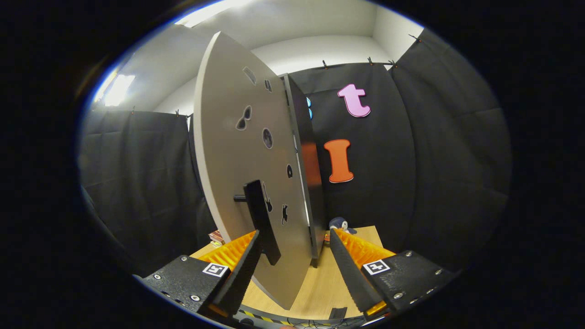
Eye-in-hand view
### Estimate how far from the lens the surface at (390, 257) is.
7 cm

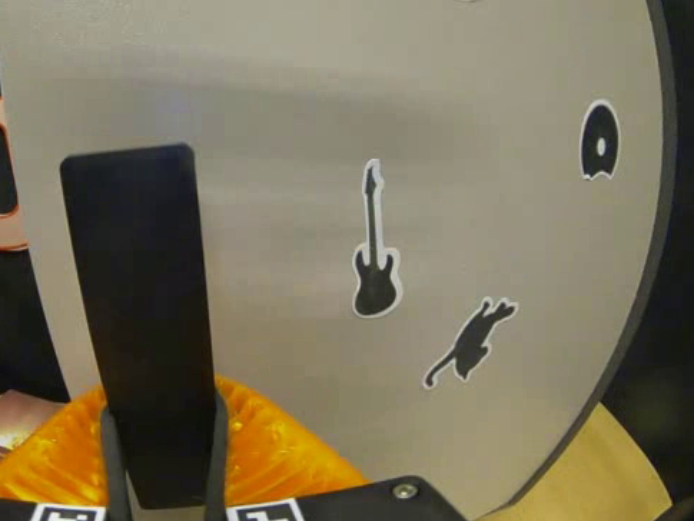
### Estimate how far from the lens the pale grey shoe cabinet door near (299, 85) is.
16 cm

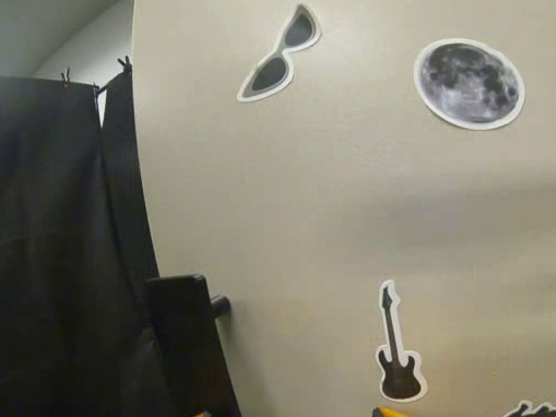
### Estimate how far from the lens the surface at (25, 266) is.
78 cm

